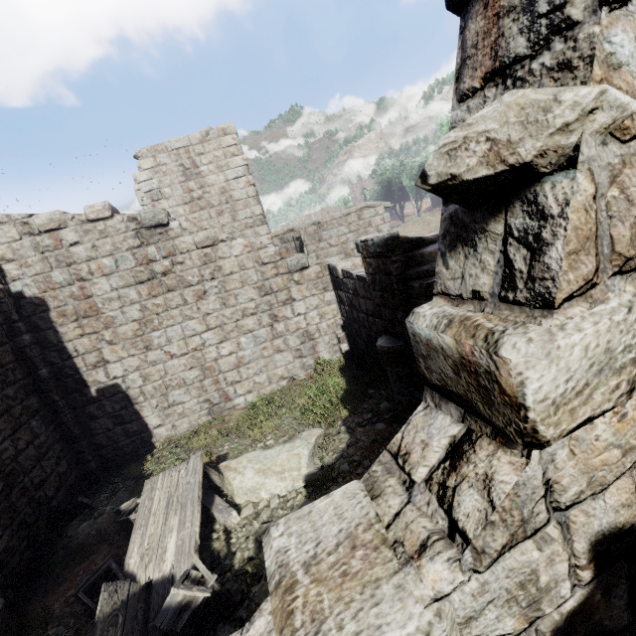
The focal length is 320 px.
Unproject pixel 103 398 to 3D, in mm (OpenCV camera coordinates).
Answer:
(-6235, 2358, 9258)

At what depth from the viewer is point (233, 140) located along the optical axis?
13195mm

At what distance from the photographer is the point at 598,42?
42.6 inches

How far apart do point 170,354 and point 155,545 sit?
5.32 meters

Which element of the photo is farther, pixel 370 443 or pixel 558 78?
pixel 370 443

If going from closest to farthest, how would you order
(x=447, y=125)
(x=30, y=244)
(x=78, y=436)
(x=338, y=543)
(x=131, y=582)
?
(x=338, y=543)
(x=131, y=582)
(x=30, y=244)
(x=78, y=436)
(x=447, y=125)

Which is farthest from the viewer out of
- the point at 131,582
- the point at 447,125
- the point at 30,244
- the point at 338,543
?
the point at 447,125

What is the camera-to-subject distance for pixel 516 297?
136 cm

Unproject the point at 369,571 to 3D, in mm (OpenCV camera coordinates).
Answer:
(228, 1132, 1418)

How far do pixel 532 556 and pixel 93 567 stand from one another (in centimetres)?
784

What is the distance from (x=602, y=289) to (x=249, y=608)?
5386 millimetres

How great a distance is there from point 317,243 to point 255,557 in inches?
513

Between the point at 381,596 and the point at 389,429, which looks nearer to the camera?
the point at 381,596

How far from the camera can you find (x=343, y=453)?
21.1 feet

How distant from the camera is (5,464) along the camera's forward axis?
680cm

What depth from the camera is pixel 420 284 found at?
16.7 ft

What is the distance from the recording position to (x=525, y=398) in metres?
1.22

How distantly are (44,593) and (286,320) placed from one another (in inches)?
308

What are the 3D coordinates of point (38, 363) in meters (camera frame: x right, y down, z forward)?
(-7.45, 1.20, 8.47)

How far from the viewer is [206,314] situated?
966cm

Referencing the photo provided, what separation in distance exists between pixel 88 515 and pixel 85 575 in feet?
7.34

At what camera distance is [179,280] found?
9.32 metres

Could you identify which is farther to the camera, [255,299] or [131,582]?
[255,299]
